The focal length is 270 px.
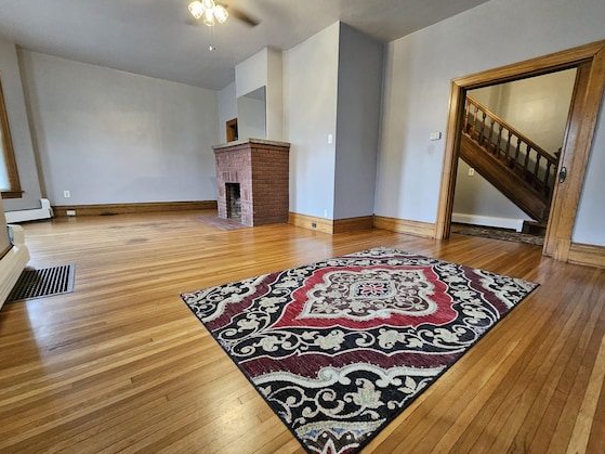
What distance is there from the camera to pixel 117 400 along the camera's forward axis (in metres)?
0.96

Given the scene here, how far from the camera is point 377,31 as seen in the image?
145 inches

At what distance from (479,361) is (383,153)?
348 cm

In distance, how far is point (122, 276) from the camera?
2.15 metres

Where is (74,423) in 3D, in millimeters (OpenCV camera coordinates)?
(-744, 641, 870)

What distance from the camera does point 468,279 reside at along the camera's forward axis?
2143 mm

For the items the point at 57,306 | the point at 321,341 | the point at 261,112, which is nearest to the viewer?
the point at 321,341

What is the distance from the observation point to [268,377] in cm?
107

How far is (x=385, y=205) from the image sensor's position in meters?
4.21

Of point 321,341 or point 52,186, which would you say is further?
point 52,186

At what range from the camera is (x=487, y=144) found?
4971mm

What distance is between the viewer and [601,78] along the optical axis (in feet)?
7.75

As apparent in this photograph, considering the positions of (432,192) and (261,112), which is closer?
(432,192)

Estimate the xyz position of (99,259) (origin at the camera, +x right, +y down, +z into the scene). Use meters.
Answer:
(-1.94, 0.31, 2.59)

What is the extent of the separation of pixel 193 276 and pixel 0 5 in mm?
4249

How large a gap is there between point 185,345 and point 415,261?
2.12m

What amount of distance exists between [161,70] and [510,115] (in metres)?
6.83

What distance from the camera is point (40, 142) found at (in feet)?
15.9

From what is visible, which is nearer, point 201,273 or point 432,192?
point 201,273

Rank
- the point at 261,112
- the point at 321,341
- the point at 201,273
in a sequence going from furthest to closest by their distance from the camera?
the point at 261,112, the point at 201,273, the point at 321,341

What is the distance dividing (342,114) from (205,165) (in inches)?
162

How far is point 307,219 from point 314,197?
1.26ft

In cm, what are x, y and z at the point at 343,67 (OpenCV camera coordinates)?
(56, -212, 362)
